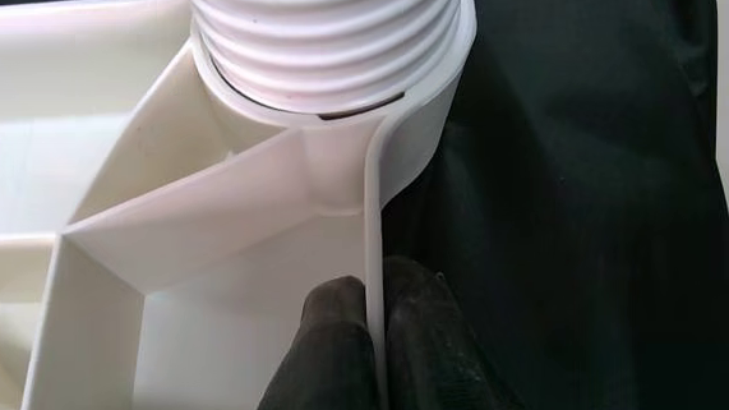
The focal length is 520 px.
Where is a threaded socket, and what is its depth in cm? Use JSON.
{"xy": [328, 31], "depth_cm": 8.9}
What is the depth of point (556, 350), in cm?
14.0
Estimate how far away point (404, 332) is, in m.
0.070
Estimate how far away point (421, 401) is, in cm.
6.1
